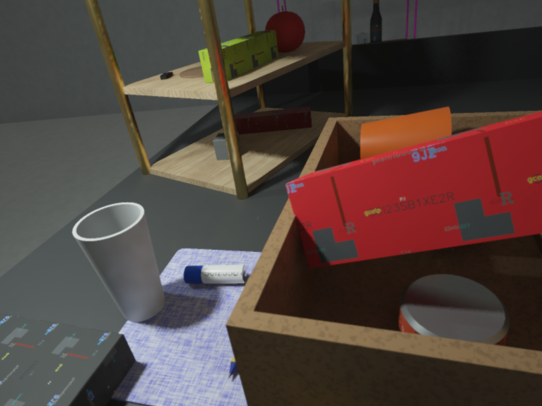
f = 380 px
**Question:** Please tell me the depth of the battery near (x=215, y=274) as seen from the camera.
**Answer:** roughly 16.7 inches

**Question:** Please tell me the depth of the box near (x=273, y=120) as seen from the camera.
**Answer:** roughly 32.5 inches

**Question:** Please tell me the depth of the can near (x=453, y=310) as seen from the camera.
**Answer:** roughly 12.4 inches

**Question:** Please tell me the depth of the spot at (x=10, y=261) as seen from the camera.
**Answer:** roughly 72.5 inches

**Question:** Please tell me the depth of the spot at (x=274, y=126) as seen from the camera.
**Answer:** roughly 32.8 inches

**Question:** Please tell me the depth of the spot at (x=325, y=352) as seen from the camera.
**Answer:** roughly 8.4 inches

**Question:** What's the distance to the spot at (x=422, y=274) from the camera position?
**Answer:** roughly 16.0 inches

